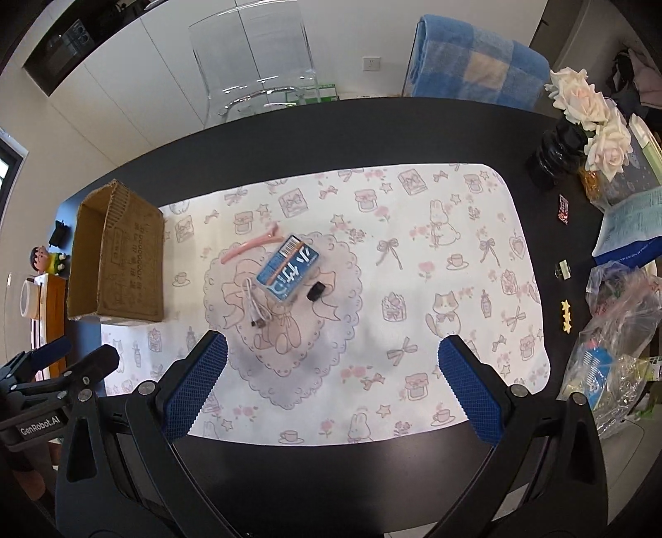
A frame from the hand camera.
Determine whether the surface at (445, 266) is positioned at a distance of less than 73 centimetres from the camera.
Yes.

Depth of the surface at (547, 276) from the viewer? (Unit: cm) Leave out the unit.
30.8

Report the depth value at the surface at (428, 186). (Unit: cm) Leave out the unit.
36.0

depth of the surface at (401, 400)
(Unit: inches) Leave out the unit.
11.2

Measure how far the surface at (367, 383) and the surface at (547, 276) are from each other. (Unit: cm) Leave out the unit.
33.5

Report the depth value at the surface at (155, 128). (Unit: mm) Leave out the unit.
1112

